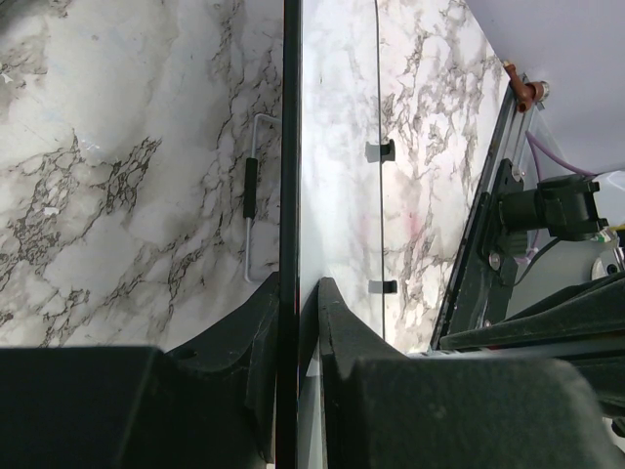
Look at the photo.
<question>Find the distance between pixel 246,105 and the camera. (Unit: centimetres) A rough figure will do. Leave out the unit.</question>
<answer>34</answer>
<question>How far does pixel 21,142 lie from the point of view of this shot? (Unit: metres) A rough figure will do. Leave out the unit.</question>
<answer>0.24</answer>
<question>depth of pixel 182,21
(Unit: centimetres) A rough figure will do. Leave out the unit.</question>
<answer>31</answer>
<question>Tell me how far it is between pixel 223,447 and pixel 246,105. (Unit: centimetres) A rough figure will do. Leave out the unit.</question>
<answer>33</answer>
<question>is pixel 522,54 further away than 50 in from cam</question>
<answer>No.</answer>
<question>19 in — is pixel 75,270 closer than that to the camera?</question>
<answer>Yes.</answer>
